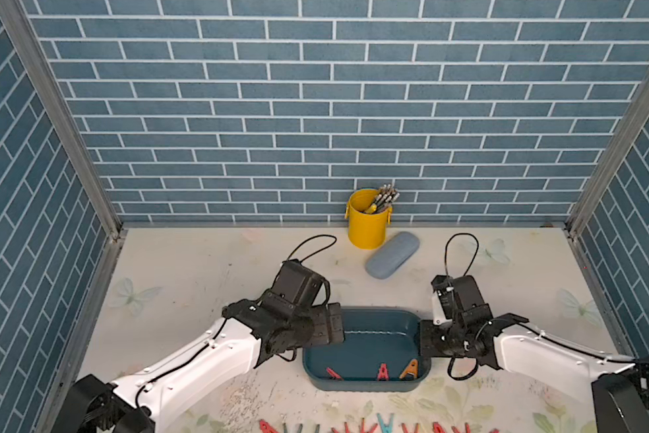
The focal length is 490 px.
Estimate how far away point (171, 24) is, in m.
0.883
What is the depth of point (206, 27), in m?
0.889
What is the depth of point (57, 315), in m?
1.018
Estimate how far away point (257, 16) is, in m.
0.874
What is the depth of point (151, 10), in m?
0.864
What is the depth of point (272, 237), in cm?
121.0
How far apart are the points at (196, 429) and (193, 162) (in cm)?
59.2
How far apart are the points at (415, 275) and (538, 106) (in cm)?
44.2
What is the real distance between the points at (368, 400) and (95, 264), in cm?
75.2
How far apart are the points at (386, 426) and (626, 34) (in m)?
0.857
